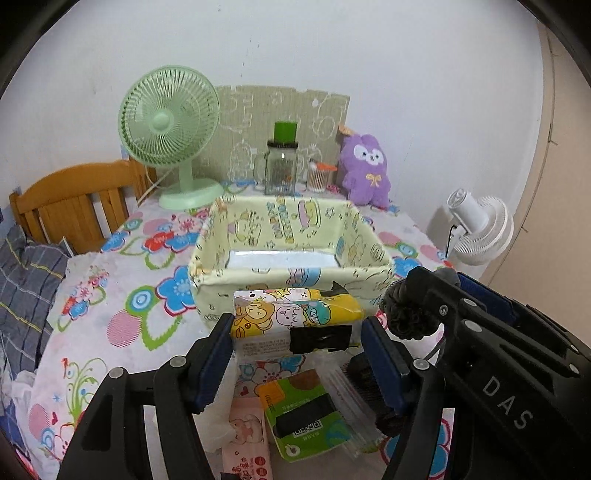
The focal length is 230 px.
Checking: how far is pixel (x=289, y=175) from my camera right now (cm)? That's 50.5 centimetres.
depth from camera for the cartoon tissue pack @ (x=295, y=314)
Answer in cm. 11.4 centimetres or so.
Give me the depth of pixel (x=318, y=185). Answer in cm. About 59.6 centimetres.
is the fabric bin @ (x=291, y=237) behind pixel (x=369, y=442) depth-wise Yes.
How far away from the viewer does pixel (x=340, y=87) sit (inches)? That's 19.5 inches.
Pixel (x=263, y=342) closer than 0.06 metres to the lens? No.
